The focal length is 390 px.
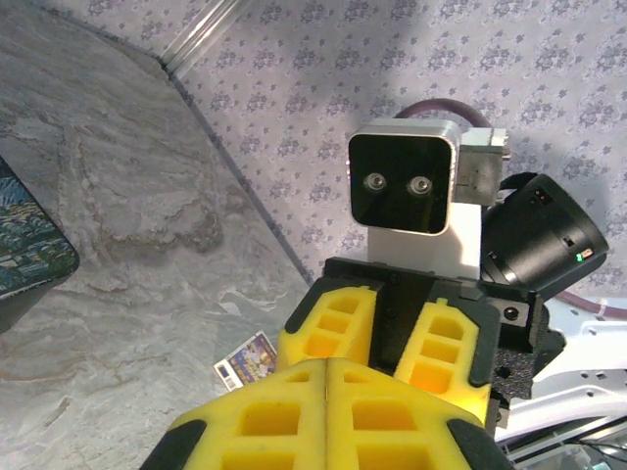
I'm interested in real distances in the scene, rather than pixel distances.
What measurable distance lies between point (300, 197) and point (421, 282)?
0.64 metres

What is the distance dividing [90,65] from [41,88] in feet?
0.45

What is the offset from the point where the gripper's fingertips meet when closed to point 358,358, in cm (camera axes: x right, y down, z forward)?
(1.3, 0.9, 4.4)

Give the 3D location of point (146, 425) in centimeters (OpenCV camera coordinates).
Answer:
(-14.2, 15.7, 31.5)

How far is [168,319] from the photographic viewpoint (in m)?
0.40

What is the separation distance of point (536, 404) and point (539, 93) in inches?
19.96

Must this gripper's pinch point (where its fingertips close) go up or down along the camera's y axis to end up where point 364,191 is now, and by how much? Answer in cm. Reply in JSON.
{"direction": "up", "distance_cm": 5.4}

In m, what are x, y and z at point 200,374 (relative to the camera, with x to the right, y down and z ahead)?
(-0.121, 0.142, 0.391)

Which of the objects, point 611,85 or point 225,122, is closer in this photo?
point 611,85

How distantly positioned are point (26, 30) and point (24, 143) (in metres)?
0.21

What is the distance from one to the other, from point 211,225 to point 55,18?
0.38 meters

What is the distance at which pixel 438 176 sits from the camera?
0.480ft

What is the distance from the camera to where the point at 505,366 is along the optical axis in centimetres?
15.4

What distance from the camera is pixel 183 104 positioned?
74.3cm

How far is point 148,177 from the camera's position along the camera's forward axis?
51.4 centimetres

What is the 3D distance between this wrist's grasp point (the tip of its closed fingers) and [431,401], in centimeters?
3.1

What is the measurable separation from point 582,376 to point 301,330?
0.38m

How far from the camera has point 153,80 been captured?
693mm

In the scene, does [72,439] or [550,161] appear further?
[550,161]

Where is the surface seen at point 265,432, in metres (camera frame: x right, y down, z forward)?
(-0.010, 0.037, 0.072)

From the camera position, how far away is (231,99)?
0.81 m

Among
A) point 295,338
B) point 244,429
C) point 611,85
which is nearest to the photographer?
point 244,429

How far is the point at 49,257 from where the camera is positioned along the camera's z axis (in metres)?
0.24

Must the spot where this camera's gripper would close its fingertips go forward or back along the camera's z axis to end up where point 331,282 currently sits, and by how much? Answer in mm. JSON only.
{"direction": "forward", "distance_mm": 67}

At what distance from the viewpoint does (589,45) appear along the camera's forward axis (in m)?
0.61

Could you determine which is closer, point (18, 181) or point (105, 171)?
point (18, 181)

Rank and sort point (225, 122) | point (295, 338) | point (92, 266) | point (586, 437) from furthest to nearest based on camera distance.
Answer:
point (225, 122) → point (586, 437) → point (92, 266) → point (295, 338)
